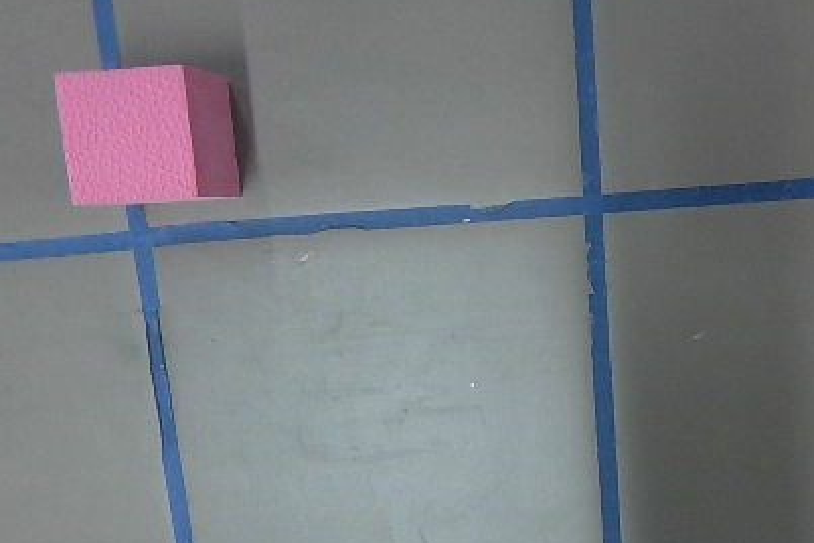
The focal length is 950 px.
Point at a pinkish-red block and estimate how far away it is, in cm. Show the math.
Pixel: (144, 128)
Endpoints: (63, 140), (232, 128)
Size in the image = sqrt((232 - 63)^2 + (140 - 128)^2) = 169 px
Physical size: about 7.7 cm
Distance = focal length * physical size / size in the image = 950 * 7.7 / 169 = 43.3 cm
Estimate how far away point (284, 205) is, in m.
0.496
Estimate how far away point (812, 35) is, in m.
0.474
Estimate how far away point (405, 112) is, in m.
0.486
